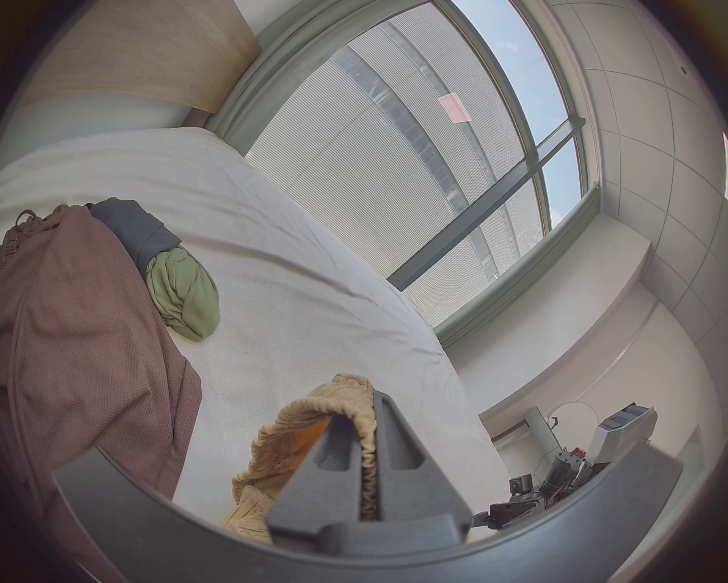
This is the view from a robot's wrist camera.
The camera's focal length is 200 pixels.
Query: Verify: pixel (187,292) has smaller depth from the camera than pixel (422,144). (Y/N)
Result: Y
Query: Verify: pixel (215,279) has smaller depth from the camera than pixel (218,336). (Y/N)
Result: N
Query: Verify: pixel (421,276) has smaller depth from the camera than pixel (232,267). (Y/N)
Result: N
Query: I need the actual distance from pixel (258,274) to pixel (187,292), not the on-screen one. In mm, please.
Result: 189 millimeters
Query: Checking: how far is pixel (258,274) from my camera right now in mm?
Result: 380 millimeters
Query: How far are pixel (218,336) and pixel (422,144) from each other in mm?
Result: 1391 millimeters
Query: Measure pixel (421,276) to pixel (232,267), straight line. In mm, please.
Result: 1383 millimeters
